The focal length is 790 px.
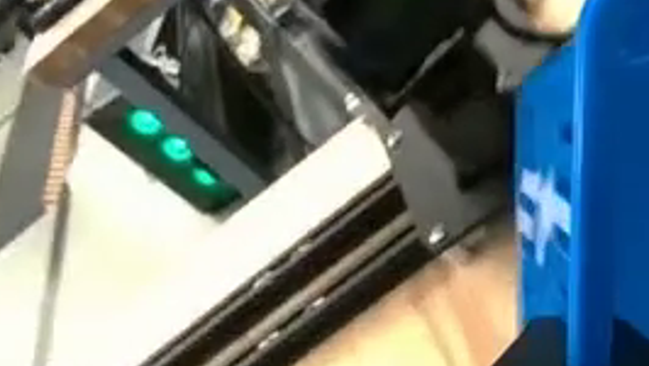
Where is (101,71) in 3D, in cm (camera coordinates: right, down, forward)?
(-39.1, -20.0, 157.3)

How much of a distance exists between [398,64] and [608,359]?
328 millimetres

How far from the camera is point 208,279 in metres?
0.600

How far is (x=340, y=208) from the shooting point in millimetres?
532

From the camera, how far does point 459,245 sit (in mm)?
456

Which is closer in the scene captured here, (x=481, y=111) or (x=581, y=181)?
(x=581, y=181)

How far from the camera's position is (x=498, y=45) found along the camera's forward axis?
464 millimetres

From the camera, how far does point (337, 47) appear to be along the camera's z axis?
396 millimetres

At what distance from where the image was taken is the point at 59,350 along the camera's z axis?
282.6 centimetres

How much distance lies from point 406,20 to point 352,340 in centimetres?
19.4

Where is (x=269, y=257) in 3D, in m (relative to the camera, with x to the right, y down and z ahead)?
(-0.035, 0.051, 0.560)

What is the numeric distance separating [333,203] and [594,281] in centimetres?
47.7

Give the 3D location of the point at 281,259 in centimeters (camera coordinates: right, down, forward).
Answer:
(-2.6, 5.1, 54.4)

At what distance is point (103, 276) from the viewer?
2951 millimetres

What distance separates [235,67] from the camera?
240.6 cm

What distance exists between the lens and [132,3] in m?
1.475

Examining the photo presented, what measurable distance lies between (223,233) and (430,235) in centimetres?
23.5

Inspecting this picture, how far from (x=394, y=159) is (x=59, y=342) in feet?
8.417

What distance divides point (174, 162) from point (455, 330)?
2.212 m
